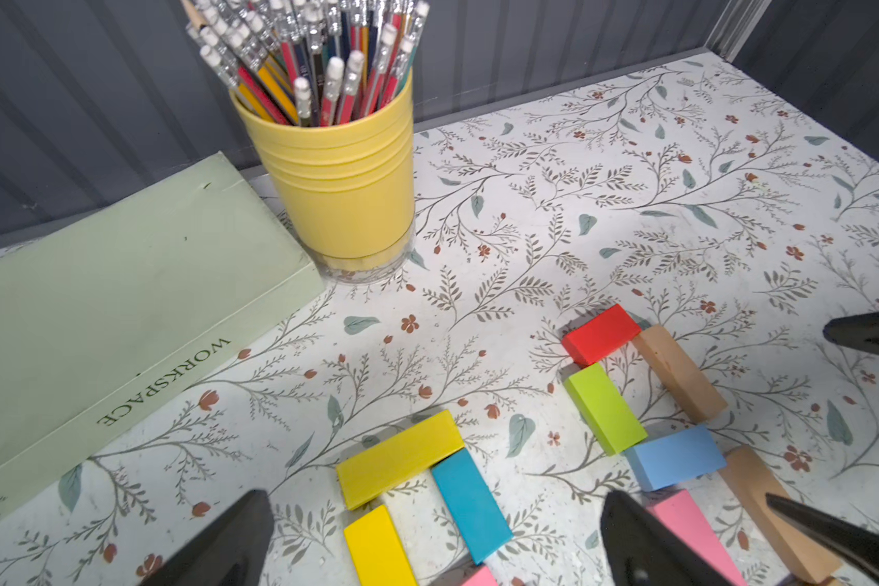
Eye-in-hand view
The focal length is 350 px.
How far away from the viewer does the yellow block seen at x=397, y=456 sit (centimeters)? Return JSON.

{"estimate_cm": 24.8}

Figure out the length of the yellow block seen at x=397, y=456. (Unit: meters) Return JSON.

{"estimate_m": 0.089}

